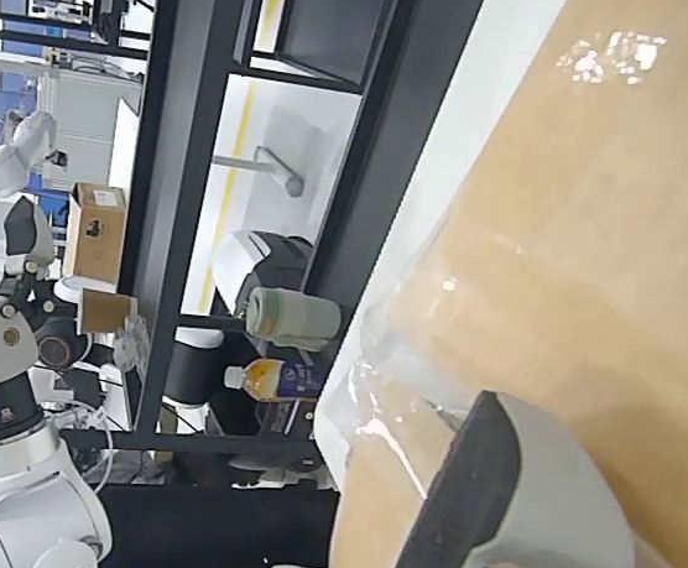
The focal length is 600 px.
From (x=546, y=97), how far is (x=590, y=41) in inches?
0.51

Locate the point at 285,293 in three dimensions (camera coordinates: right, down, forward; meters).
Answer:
(-0.092, 0.023, 0.925)

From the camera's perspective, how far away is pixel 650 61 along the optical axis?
135 mm

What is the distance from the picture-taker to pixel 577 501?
0.083 meters

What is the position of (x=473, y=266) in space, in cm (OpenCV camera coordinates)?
(2.9, -0.3, 15.4)

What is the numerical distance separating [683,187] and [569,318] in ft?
0.100

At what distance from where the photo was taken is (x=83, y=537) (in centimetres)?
36.9

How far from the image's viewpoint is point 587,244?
0.135 meters

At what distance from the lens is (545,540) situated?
0.078 m

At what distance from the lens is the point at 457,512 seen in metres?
0.089

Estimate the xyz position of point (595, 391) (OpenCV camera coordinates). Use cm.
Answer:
(4.9, 2.3, 13.2)

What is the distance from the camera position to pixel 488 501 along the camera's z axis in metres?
0.085

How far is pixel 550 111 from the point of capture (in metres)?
0.141

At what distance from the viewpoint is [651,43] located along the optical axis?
5.33 inches
